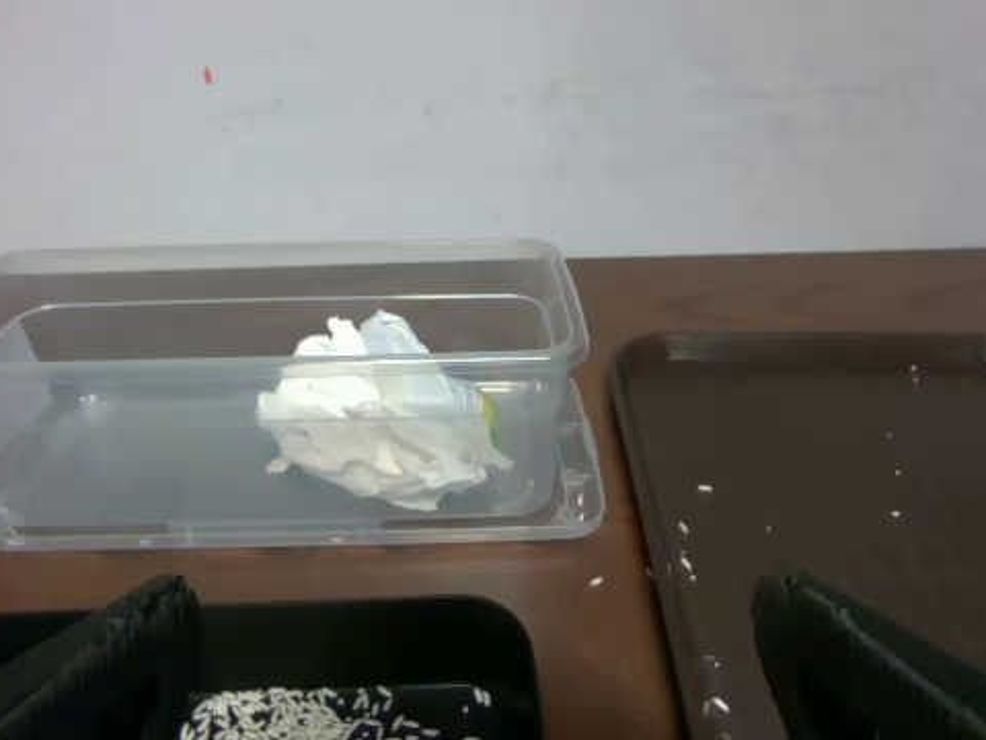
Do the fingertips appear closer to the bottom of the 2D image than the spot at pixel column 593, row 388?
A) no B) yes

B)

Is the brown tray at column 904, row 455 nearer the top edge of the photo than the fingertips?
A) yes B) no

A)

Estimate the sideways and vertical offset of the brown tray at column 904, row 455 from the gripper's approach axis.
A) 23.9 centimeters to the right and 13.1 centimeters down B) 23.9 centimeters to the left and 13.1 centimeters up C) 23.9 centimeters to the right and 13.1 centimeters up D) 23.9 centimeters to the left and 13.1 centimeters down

A)

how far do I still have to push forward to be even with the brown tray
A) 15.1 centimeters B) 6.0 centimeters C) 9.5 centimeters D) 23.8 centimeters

D)

